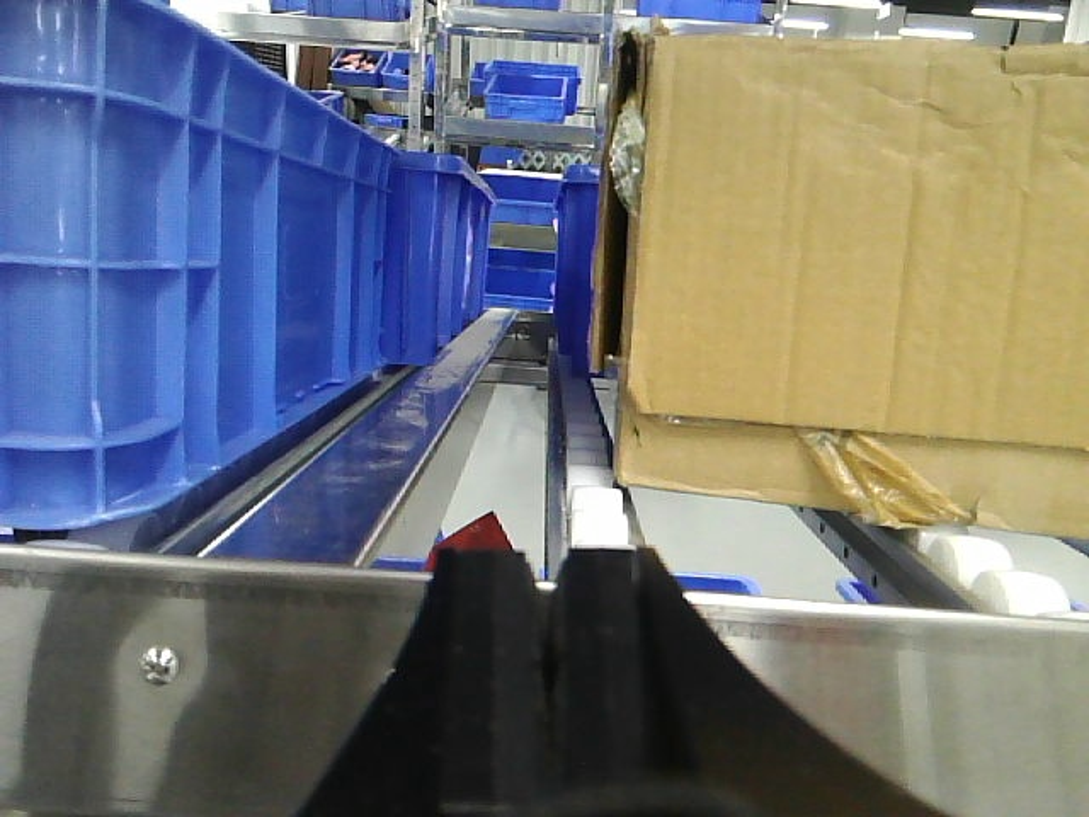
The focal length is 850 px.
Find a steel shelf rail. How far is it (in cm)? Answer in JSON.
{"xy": [206, 666], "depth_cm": 21.6}
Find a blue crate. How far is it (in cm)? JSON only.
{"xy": [172, 256], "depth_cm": 28.1}
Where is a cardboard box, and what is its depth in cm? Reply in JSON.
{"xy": [851, 256], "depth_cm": 34.0}
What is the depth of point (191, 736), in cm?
21.1
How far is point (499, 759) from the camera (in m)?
0.07
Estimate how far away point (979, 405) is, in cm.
34.2
